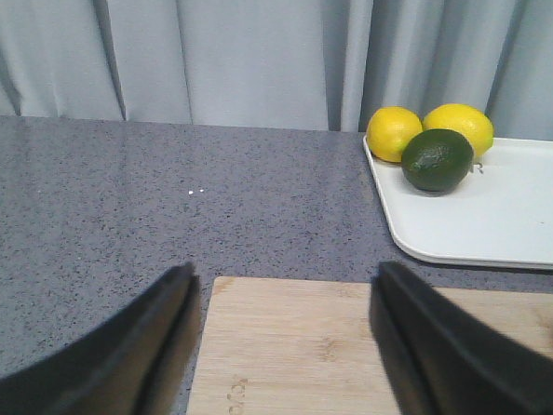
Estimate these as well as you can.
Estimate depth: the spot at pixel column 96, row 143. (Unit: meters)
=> 0.564 metres
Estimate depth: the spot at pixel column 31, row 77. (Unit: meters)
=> 0.592 metres
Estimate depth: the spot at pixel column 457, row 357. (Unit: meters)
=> 0.077 metres
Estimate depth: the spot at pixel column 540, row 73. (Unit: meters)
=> 0.610 metres
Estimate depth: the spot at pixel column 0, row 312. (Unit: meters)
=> 0.330 metres
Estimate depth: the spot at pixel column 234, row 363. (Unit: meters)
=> 0.281 metres
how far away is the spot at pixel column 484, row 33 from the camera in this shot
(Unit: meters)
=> 0.578 metres
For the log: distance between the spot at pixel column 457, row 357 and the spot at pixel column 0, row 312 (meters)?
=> 0.342 metres
